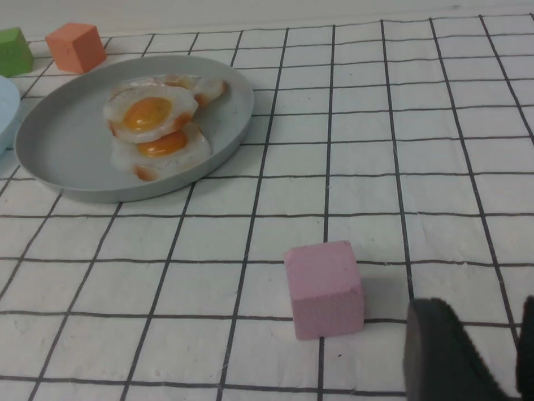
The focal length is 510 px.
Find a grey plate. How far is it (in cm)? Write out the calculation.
Pixel: (63, 149)
Opposite edges: (18, 161), (253, 98)
Size in pixels = sqrt((253 - 18)**2 + (161 - 98)**2) = 243 px
Real size ~ 18.3 cm
Distance = focal length * real size / size in pixels = 510 * 18.3 / 243 = 38.4 cm
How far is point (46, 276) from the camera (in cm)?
31.8
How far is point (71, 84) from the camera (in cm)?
45.3
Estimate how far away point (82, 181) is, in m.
0.377
